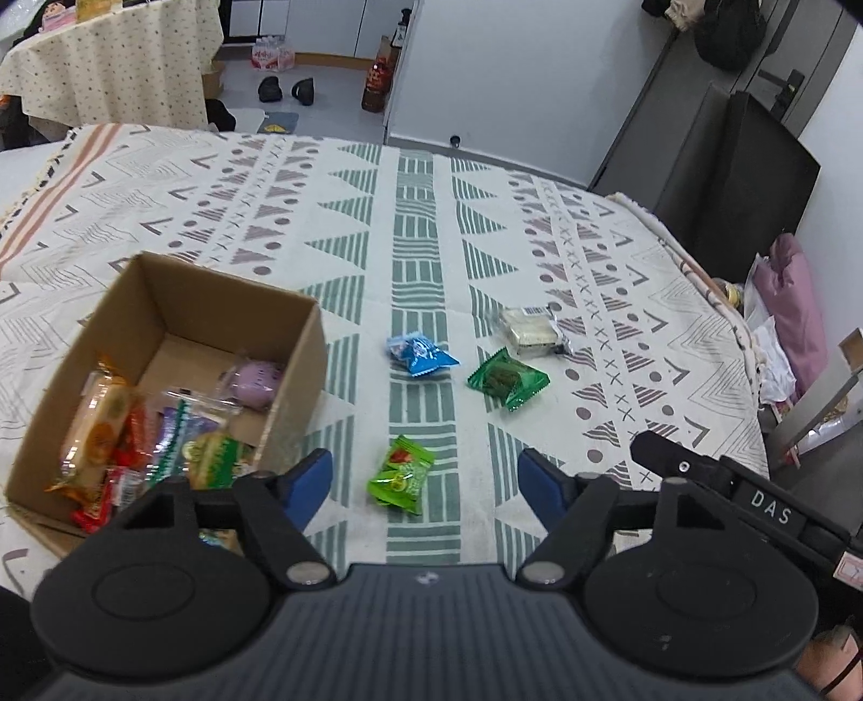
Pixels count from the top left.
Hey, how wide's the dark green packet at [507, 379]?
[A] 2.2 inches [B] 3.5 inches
A

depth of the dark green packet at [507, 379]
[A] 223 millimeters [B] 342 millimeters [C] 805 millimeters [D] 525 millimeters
B

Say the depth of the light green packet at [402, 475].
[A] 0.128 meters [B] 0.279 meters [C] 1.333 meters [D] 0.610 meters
B

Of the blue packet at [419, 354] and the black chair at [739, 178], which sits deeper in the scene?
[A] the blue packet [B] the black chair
B

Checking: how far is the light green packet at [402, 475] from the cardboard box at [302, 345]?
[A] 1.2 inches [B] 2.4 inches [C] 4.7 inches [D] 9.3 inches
C

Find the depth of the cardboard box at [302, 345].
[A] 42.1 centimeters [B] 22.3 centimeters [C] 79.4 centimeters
B

